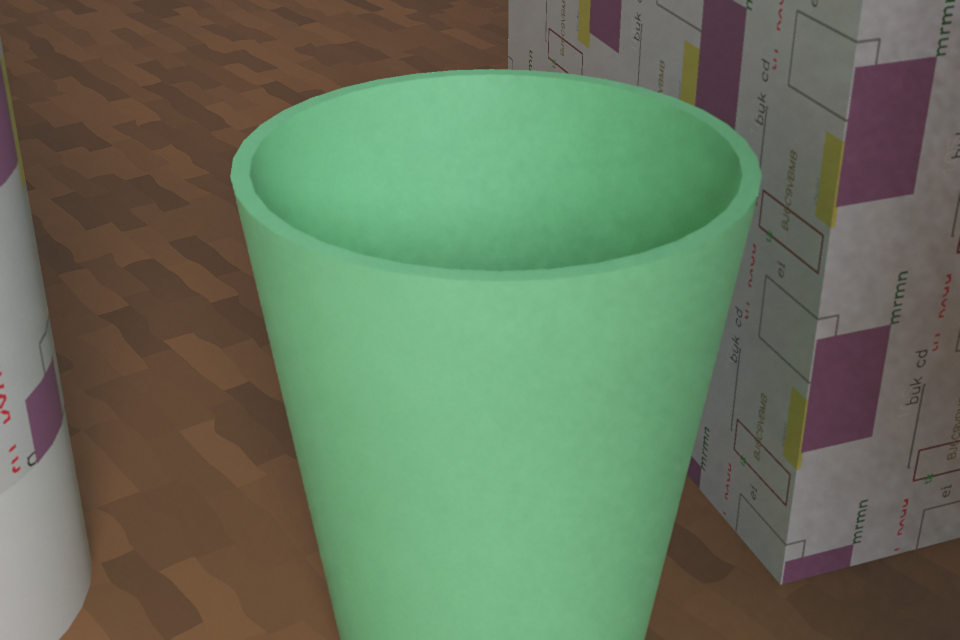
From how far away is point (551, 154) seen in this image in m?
0.27

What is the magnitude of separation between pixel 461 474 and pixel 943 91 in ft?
0.35

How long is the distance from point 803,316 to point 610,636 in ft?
0.23

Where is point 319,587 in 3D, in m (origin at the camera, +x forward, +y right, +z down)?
(0.286, -0.033, 0.055)

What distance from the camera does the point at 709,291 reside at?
0.685ft

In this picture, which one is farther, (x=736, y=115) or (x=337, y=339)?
(x=736, y=115)

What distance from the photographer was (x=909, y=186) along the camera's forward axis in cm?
24.8

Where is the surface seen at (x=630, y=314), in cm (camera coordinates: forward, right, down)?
(19.9, 2.2, -0.1)

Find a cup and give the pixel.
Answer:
(494, 382)

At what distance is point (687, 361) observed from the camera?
215 millimetres

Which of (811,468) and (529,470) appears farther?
(811,468)

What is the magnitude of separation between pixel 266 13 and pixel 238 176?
42.5 centimetres

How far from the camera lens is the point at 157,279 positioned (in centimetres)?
40.3

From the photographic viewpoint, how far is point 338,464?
0.22m

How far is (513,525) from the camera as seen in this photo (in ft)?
0.71

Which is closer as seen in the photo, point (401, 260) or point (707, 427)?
point (401, 260)

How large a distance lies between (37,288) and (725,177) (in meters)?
0.12

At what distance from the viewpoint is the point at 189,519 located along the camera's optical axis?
1.004 feet
